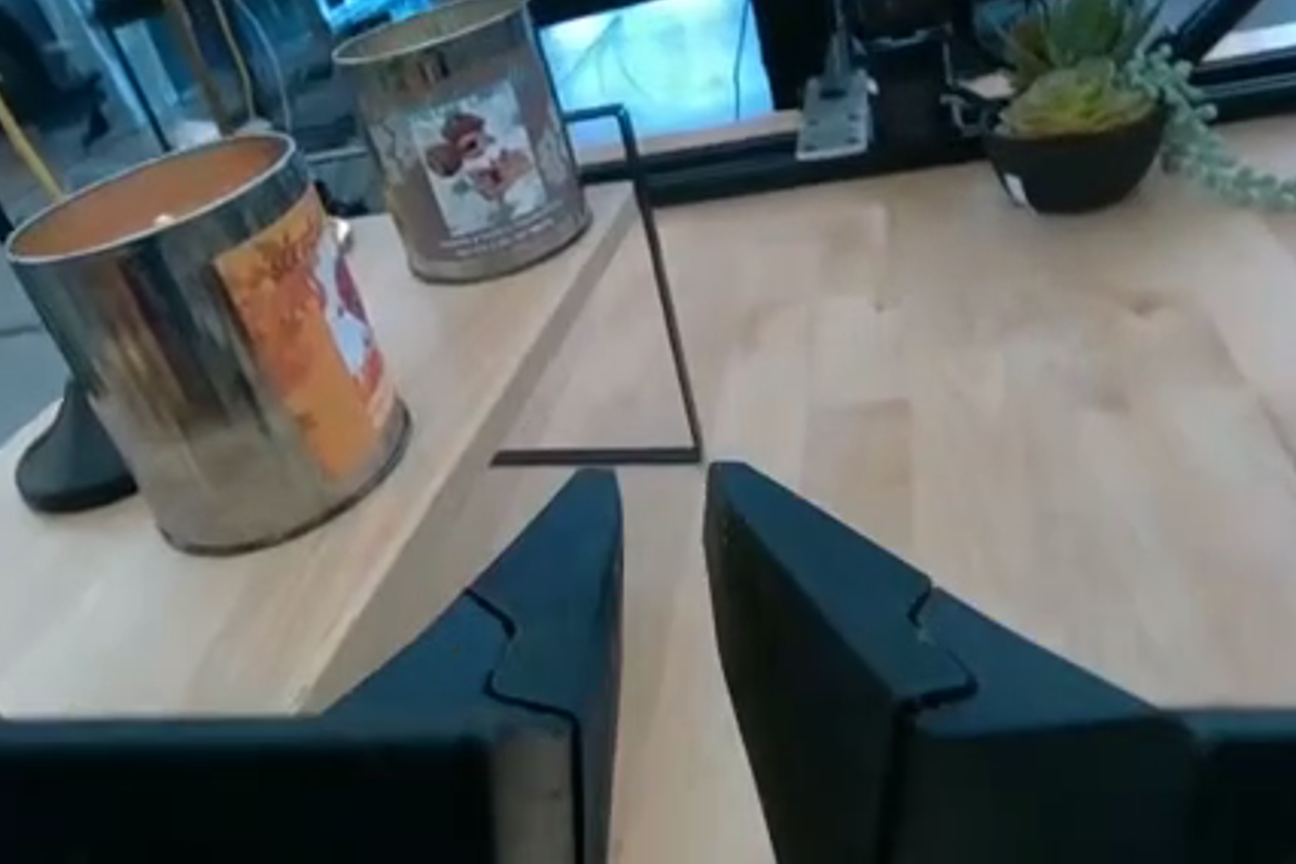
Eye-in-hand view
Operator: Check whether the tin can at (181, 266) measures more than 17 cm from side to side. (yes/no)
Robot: no
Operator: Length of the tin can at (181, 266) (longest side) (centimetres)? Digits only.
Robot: 10.6
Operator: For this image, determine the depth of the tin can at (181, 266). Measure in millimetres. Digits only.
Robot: 216
